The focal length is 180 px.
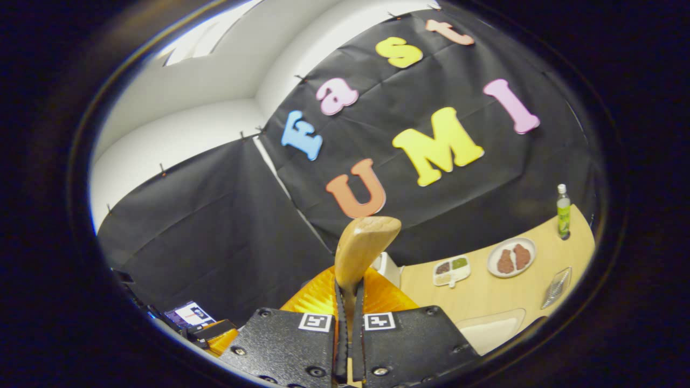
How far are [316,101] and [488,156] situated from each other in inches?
37.73

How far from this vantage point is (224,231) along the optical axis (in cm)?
101.6

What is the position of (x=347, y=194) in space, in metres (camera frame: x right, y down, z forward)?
(0.010, -0.020, 0.943)

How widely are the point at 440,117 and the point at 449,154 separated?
197 millimetres

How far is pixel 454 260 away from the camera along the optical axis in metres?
0.605

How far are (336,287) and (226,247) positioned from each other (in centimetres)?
129.3

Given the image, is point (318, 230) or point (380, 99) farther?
point (318, 230)

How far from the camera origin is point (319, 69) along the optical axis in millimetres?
774

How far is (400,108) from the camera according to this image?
674 millimetres

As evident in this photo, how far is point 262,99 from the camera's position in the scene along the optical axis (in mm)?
1501

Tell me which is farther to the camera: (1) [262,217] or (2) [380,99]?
(1) [262,217]

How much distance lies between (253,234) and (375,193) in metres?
0.856

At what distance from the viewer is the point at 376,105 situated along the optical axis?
2.361 feet

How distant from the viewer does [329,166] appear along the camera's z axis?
0.942 meters

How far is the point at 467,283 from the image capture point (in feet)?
1.443

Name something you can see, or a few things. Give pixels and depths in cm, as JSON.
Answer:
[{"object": "pale wooden spoon", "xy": [360, 249], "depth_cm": 9.4}]

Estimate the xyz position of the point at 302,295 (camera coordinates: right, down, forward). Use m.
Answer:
(-0.028, 0.069, 0.090)

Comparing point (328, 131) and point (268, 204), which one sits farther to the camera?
point (268, 204)
